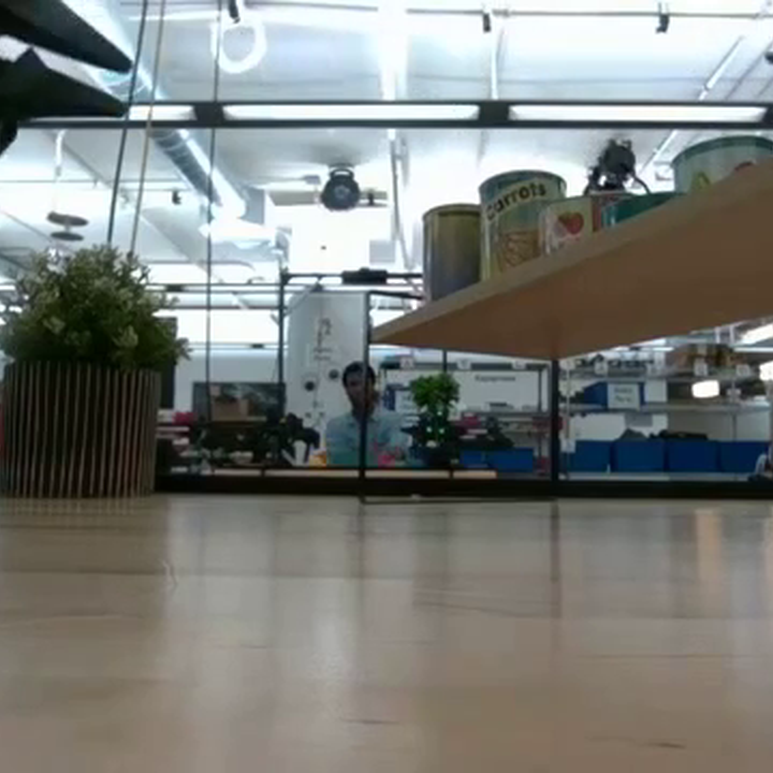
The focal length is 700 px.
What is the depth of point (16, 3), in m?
0.36
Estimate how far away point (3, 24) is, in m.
0.36
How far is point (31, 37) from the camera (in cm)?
37.2
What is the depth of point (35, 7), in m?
0.38
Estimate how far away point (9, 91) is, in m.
0.40
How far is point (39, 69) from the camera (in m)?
0.42
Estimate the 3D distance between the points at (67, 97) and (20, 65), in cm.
3.8
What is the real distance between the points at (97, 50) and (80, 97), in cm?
3.9
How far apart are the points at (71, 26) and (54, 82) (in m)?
0.05
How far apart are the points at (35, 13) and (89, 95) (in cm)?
5.5
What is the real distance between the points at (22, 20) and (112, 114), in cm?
6.5
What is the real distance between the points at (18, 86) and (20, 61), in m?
0.03
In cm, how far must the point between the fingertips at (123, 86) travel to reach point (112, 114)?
1.8
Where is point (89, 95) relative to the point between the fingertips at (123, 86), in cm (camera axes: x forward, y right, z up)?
0.7, -2.3, -0.2
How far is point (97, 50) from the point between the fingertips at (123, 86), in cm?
2.7
